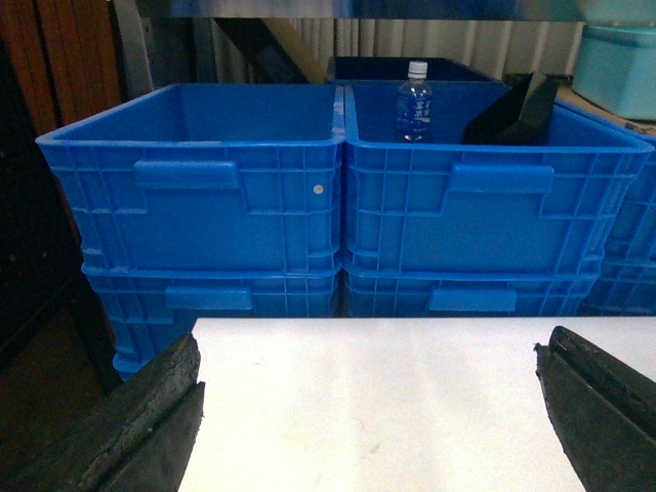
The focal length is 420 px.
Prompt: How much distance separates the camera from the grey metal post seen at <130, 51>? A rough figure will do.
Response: around 68 centimeters

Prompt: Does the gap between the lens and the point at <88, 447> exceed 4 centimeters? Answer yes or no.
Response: yes

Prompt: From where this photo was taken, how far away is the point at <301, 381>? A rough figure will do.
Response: around 42 centimeters

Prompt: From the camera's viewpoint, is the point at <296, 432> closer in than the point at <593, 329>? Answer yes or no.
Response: yes

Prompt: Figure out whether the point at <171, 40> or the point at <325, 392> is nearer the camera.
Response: the point at <325, 392>

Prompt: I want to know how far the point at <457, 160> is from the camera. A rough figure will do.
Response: around 41 centimeters

